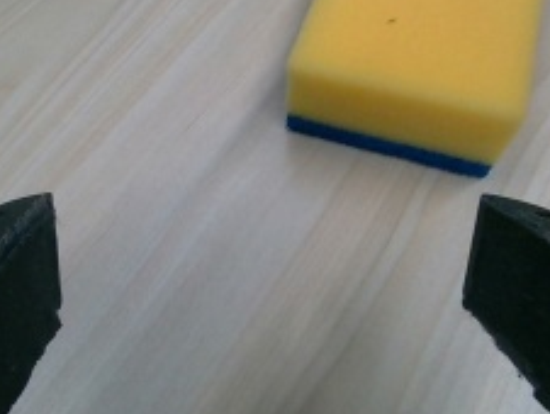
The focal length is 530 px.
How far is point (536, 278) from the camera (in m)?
0.080
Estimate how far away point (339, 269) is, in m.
0.165
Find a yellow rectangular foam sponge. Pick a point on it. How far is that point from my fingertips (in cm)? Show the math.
Where the fingertips would meet: pixel (261, 225), depth ≈ 11.4 cm
Yellow rectangular foam sponge: pixel (412, 62), depth ≈ 15.7 cm
Ahead = object depth − fingertip depth = 15.7 − 11.4 = 4.3 cm
Right of the fingertips ≈ 4.9 cm
Down from the fingertips ≈ -4.6 cm
Total distance = √(ahead² + right² + down²) = √(4.3² + 4.9² + (-4.6)²) = 8.0 cm
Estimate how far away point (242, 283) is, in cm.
16.6
